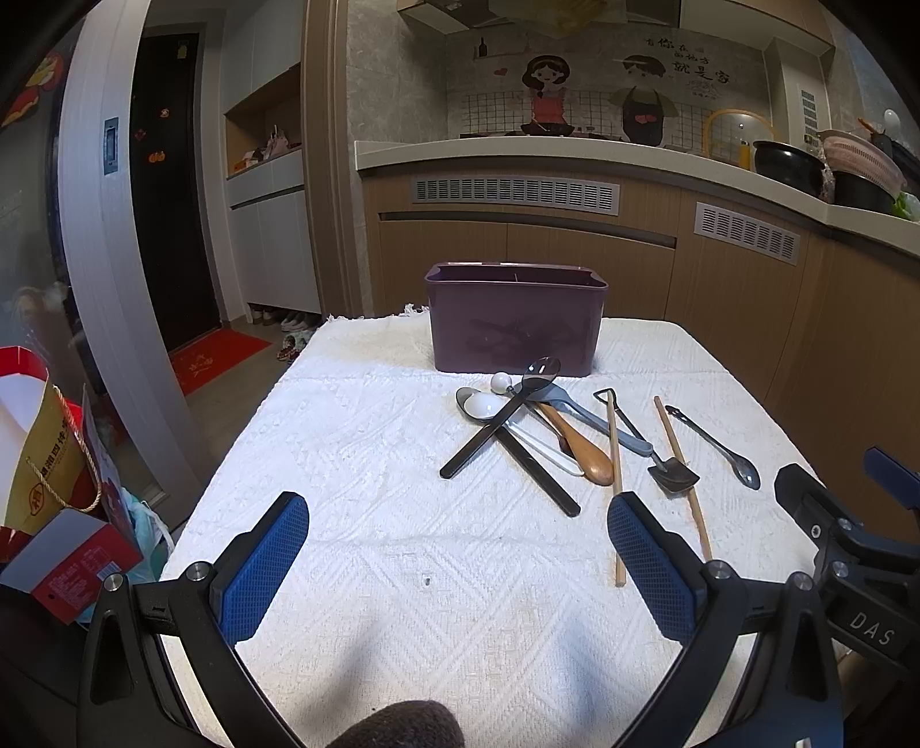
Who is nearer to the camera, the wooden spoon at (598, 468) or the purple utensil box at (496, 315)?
the wooden spoon
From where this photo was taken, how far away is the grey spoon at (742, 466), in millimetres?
around 243 millimetres
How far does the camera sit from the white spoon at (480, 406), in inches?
around 12.9 inches
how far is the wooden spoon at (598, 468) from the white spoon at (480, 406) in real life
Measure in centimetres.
around 12.2 centimetres
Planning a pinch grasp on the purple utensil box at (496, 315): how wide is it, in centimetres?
around 17.9 centimetres
